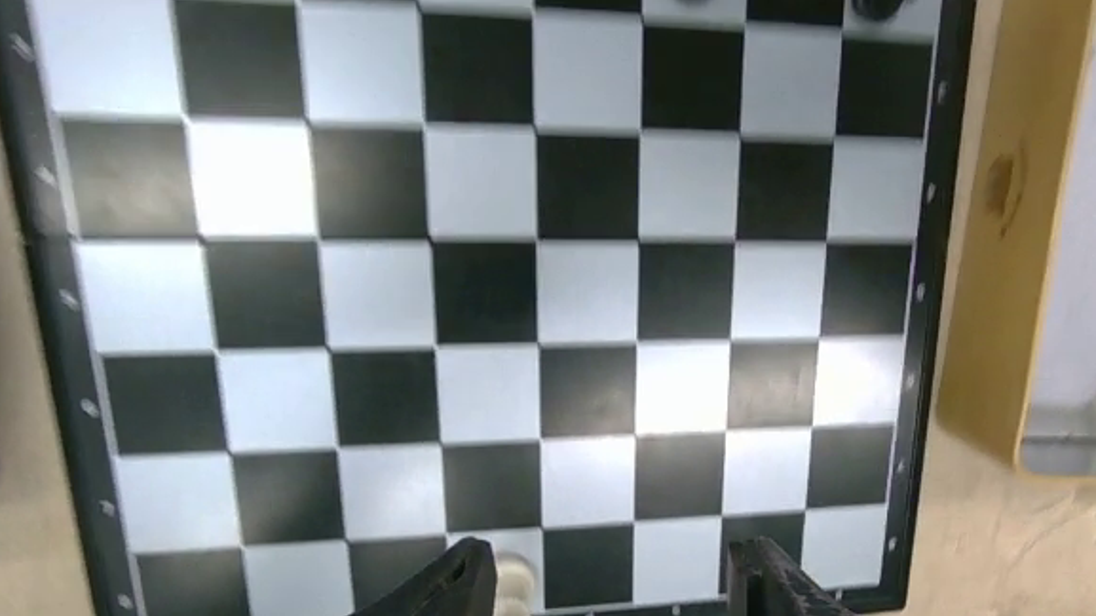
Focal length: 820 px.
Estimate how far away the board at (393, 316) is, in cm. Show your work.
True size ≈ 27.6 cm
Opposite edges: (42, 316), (935, 316)
Size in pixels = 935 − 42 = 893 px
Depth = focal length × true size / size in pixels = 820 × 27.6 / 893 = 25.3 cm
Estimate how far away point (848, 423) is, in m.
0.290
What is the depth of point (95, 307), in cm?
22.9
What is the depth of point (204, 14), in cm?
21.4
